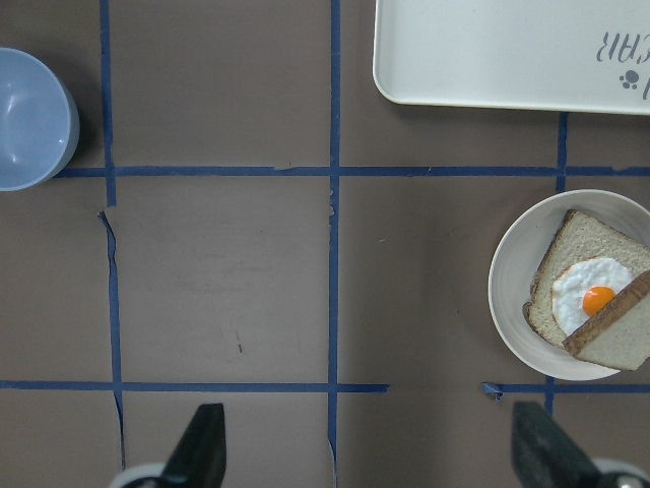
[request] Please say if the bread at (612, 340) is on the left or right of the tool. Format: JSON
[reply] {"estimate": "right"}
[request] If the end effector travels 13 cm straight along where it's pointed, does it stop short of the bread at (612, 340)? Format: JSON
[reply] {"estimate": true}
